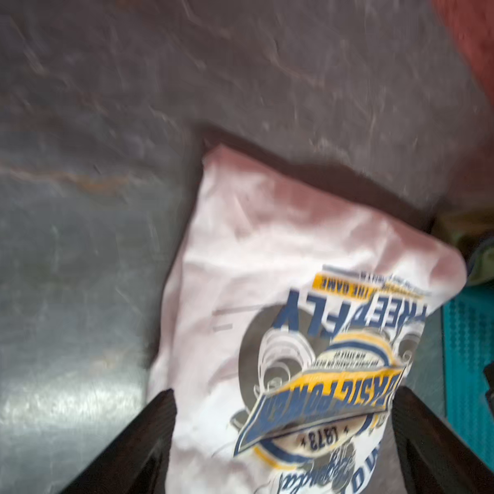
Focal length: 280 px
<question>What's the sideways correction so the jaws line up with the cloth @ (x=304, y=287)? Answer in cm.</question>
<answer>right by 1.7 cm</answer>
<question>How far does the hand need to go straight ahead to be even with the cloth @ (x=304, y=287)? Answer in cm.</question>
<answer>around 10.9 cm</answer>
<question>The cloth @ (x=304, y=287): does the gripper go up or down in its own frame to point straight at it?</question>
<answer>down</answer>
